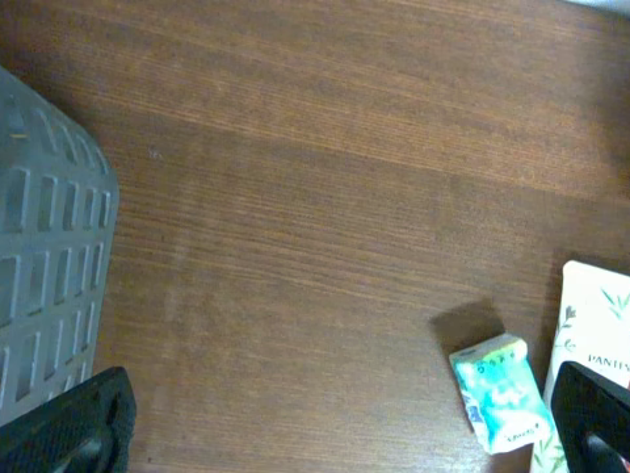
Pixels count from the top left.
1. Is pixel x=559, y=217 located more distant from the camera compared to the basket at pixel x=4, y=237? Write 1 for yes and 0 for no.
1
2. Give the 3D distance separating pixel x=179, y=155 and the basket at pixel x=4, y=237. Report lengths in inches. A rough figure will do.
6 in
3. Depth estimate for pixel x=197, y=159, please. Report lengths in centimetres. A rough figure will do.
32 cm
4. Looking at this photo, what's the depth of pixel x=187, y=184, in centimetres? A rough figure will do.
32 cm
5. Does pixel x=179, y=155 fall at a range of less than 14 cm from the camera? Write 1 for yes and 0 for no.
0
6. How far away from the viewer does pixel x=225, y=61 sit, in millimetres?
318 mm
